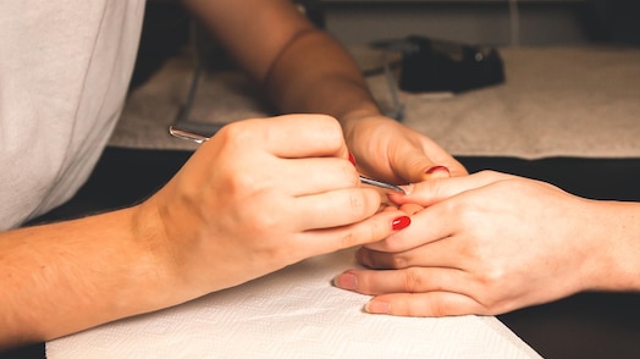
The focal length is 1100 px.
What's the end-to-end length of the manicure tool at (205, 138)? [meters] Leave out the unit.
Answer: 0.125
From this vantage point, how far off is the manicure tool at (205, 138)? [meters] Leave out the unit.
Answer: 0.576
